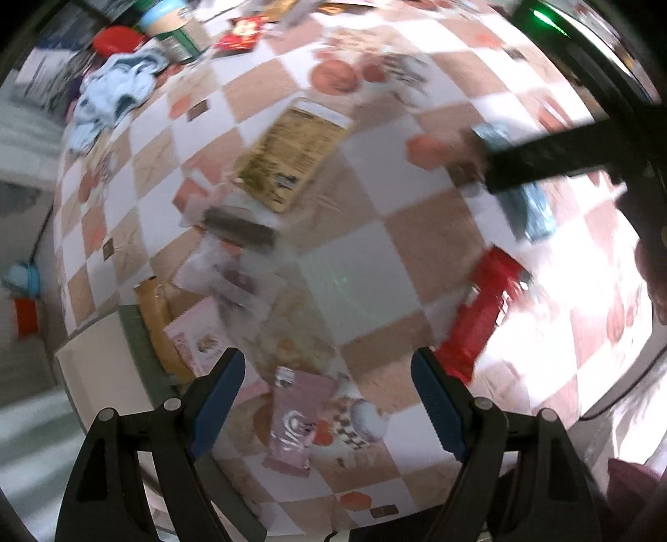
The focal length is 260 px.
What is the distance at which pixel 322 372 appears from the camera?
17.8cm

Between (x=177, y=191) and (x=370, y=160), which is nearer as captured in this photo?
(x=370, y=160)

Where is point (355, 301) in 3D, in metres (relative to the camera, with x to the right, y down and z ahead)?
(0.019, 0.012, 0.174)

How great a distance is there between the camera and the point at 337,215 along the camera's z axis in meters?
0.174

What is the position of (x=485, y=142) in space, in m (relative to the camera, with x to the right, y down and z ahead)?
(0.125, -0.113, 0.153)

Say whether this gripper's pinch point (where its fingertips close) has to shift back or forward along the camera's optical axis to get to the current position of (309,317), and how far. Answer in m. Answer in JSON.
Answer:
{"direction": "forward", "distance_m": 0.048}

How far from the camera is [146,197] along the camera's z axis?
0.198m

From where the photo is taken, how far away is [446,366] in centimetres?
15.3

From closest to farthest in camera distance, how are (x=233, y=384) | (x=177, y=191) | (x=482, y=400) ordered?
(x=482, y=400) → (x=233, y=384) → (x=177, y=191)

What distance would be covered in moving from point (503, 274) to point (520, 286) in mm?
20

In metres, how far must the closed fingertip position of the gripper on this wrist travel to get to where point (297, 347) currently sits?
0.055

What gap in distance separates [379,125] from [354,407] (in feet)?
0.705

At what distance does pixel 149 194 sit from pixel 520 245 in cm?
33.3

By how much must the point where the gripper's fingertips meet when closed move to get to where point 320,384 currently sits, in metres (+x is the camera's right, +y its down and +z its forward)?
(-0.005, 0.038, 0.046)

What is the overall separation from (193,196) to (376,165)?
0.498 ft

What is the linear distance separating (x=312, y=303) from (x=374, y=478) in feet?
0.537

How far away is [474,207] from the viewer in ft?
0.526

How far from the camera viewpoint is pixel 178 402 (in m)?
0.068

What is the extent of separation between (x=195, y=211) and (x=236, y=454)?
8.74 inches

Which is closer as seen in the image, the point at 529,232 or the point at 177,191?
the point at 529,232

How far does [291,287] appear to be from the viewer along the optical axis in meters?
0.179

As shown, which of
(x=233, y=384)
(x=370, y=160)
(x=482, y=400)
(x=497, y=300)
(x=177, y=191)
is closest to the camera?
(x=482, y=400)

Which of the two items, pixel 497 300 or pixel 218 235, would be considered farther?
pixel 218 235

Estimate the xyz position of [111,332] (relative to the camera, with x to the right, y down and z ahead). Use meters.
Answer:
(-0.195, 0.043, 0.167)

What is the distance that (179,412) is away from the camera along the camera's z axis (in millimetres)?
63

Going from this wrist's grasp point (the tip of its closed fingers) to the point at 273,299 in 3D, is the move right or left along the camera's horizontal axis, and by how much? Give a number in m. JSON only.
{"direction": "left", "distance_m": 0.039}

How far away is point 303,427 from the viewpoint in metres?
0.169
